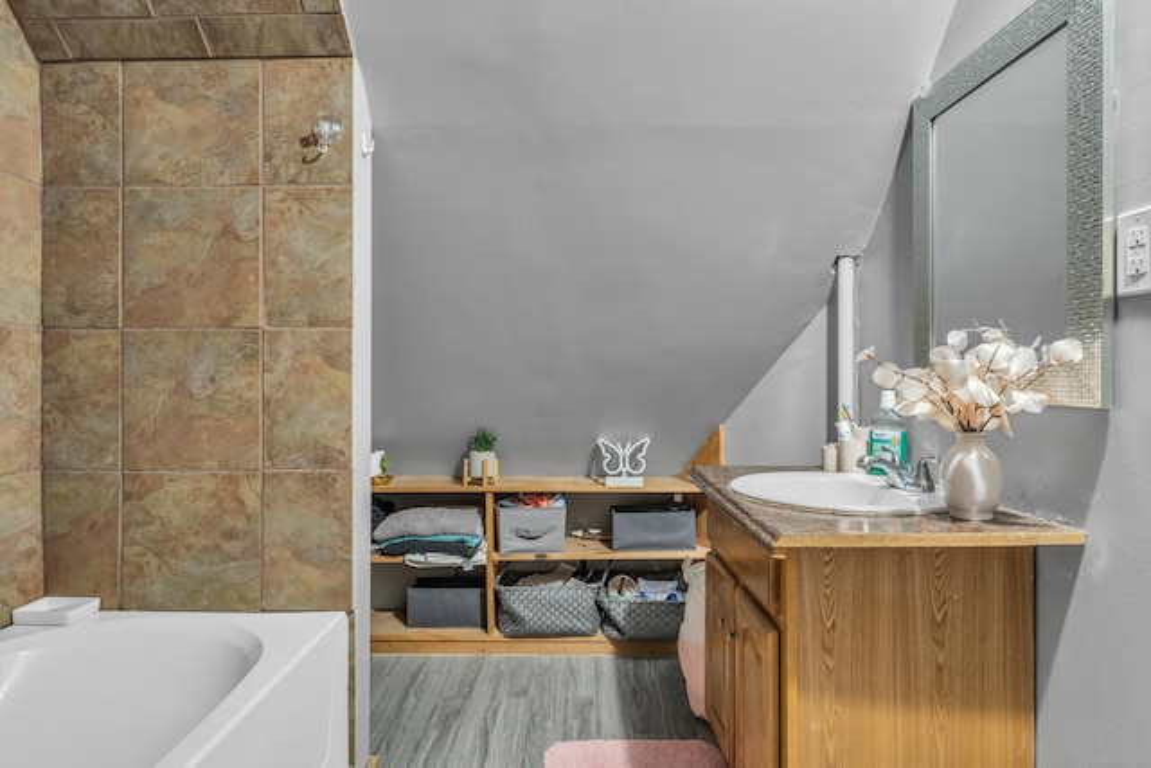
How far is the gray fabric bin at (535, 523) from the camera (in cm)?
285.7
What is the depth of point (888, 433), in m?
1.878
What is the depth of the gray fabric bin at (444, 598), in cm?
289.3
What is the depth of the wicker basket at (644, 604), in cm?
279.3
